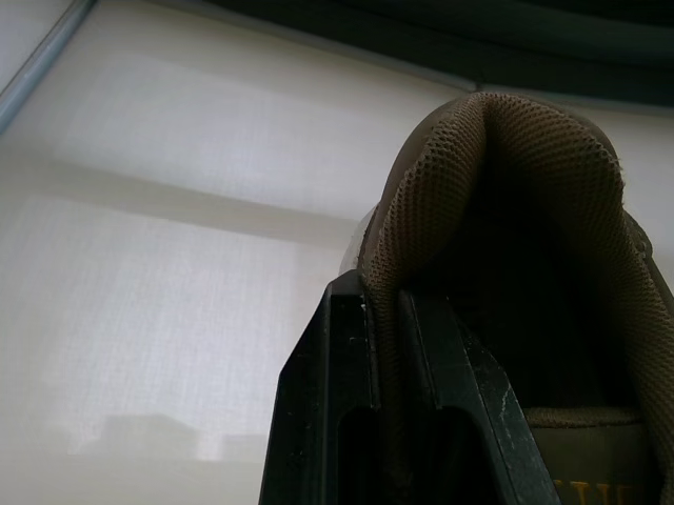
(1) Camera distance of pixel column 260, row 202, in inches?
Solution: approximately 22.1 in
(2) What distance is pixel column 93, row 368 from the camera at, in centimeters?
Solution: approximately 40.2 cm
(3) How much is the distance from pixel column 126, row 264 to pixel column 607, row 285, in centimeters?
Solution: approximately 48.4 cm
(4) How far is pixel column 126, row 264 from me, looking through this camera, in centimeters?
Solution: approximately 46.8 cm
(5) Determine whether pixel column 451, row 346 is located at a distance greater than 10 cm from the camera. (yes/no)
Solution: no
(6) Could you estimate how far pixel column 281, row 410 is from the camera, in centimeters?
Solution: approximately 6.2 cm
